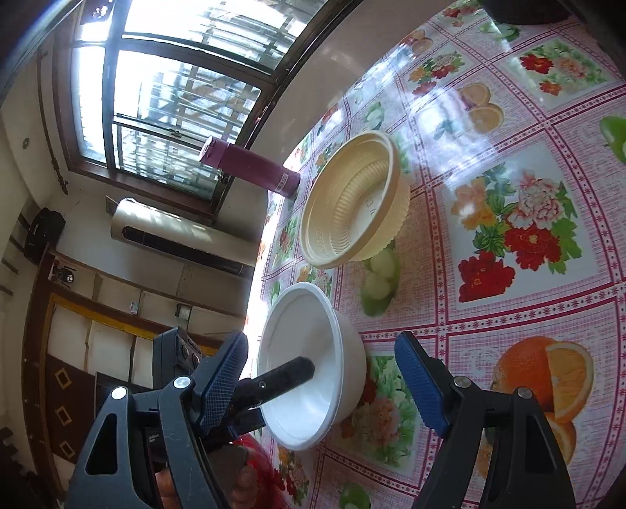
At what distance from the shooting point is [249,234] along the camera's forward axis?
7.006 feet

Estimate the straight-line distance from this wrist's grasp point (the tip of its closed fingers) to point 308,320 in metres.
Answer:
0.098

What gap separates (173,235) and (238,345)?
1.943 m

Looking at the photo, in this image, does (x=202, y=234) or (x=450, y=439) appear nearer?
(x=450, y=439)

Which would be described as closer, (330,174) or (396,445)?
(396,445)

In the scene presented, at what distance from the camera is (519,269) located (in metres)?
0.106

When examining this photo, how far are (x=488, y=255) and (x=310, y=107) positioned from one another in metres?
1.224

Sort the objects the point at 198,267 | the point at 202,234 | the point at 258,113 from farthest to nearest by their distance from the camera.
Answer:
the point at 198,267
the point at 202,234
the point at 258,113

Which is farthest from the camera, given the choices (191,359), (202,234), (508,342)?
(202,234)

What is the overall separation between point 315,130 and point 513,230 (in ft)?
1.660

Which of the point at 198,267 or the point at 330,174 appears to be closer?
the point at 330,174

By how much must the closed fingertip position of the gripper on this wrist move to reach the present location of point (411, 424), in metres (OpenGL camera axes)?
(0.063, -0.072, -0.005)

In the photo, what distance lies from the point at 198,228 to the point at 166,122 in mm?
912

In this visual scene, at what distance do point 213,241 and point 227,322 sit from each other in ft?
2.433

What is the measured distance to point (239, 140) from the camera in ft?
4.489

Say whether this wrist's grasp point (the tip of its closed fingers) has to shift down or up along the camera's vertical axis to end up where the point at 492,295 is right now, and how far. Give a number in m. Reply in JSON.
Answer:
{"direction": "up", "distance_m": 0.021}

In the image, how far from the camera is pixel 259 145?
1268 millimetres

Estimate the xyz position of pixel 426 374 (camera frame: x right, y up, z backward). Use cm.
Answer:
(4.1, -4.0, -7.9)

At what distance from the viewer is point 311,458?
20.3cm

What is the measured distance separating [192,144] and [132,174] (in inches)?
33.32

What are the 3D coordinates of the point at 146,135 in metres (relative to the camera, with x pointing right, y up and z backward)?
(-1.276, 0.989, -1.223)

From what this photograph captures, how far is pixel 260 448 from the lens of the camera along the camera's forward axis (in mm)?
286

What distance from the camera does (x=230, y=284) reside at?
219.8 centimetres

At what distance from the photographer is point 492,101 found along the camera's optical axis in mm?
132

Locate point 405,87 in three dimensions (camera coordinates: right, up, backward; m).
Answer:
(0.120, 0.255, -0.251)

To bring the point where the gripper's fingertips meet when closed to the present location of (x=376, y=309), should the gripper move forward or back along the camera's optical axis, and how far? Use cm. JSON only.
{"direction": "forward", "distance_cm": 7.3}

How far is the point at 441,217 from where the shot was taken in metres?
0.168
